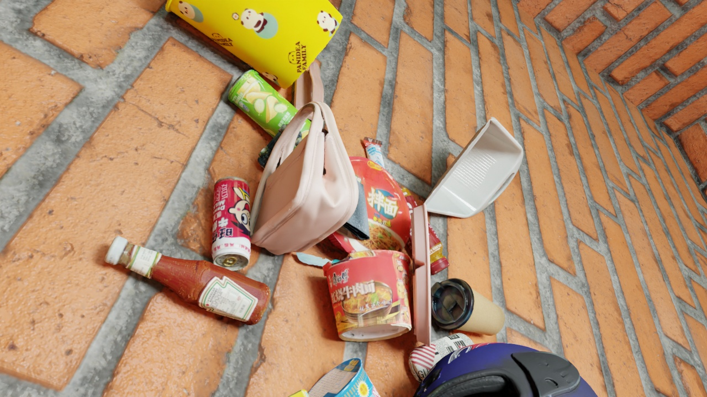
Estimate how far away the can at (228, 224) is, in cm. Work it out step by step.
Edge pixels: (231, 177), (231, 270)
Real size: about 13.5 cm
Size in the image = 270 - 177 = 93 px
Focal length: about 510 px
Distance = focal length * real size / size in the image = 510 * 13.5 / 93 = 74.0 cm
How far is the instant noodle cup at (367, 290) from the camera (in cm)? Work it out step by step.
Edge pixels: (367, 250), (367, 341)
Real size: about 13.8 cm
Size in the image = 341 - 250 = 91 px
Distance = focal length * real size / size in the image = 510 * 13.8 / 91 = 77.3 cm
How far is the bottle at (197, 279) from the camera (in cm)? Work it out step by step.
Edge pixels: (108, 248), (266, 309)
Real size: about 21.5 cm
Size in the image = sqrt((266 - 108)^2 + (309 - 248)^2) = 169 px
Distance = focal length * real size / size in the image = 510 * 21.5 / 169 = 64.9 cm
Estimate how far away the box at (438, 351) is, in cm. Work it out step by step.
Edge pixels: (411, 372), (464, 333)
Real size: about 11.0 cm
Size in the image = sqrt((464 - 411)^2 + (372 - 333)^2) = 66 px
Distance = focal length * real size / size in the image = 510 * 11.0 / 66 = 85.0 cm
